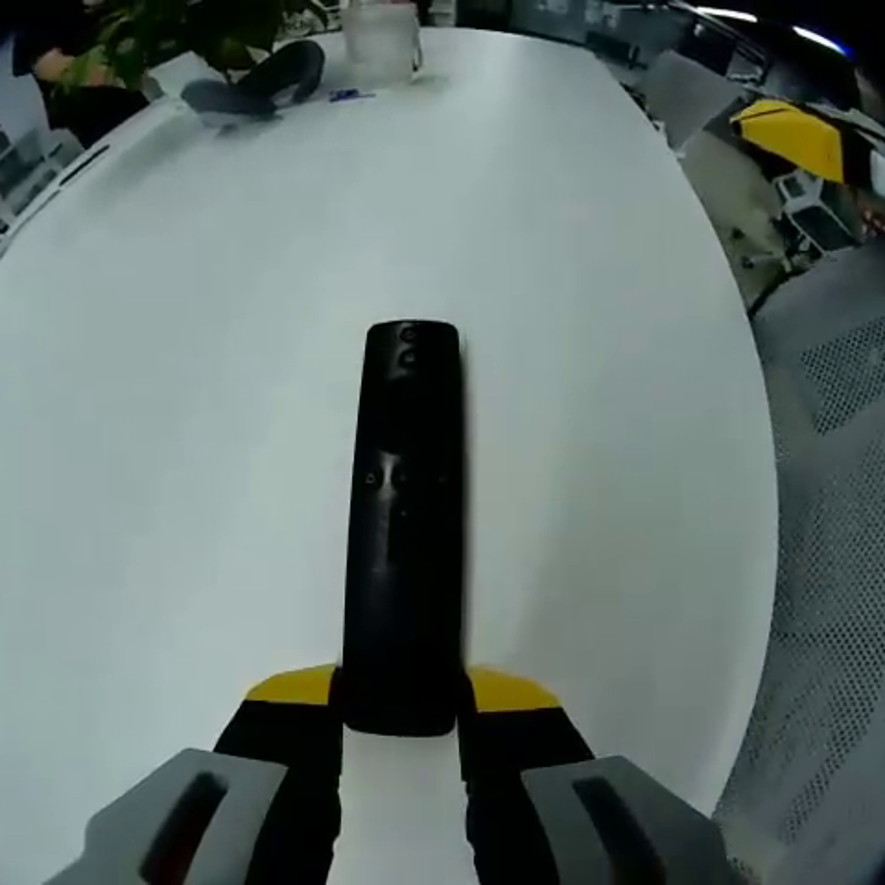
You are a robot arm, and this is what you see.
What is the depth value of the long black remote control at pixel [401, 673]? 10.5 cm
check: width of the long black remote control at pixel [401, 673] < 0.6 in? No
